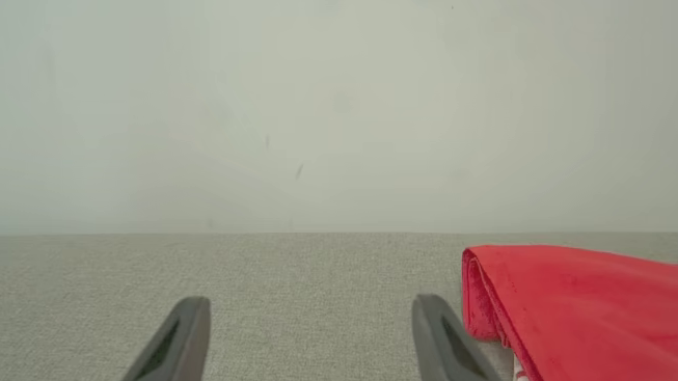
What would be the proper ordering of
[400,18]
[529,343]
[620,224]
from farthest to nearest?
[620,224]
[400,18]
[529,343]

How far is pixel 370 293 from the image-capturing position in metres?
0.35

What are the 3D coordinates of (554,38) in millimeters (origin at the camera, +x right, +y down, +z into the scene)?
(199, -139, 494)

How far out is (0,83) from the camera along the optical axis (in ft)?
1.85

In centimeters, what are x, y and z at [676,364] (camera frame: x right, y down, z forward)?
(15.4, 7.9, 22.5)

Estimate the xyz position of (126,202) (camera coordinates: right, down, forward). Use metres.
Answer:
(-0.256, 0.015, 0.610)

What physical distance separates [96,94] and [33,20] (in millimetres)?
91

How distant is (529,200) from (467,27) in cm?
19.5

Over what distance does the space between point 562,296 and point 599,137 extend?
0.30 meters

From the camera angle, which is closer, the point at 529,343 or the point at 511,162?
the point at 529,343

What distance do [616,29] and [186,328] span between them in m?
0.51

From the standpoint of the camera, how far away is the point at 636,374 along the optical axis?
0.732 ft

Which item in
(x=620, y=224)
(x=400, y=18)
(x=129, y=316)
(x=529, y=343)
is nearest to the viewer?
(x=529, y=343)

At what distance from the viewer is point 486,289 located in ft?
0.97

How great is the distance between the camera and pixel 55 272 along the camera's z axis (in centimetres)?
39.0

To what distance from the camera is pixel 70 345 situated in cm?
30.7

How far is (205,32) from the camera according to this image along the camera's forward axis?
0.52 meters

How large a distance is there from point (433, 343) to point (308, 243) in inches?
13.40

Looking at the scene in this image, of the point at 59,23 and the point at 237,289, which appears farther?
the point at 59,23

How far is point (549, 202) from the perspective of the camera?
56.0 centimetres

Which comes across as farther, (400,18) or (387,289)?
(400,18)

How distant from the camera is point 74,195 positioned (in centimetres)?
61.1

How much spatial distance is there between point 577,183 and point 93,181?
544mm
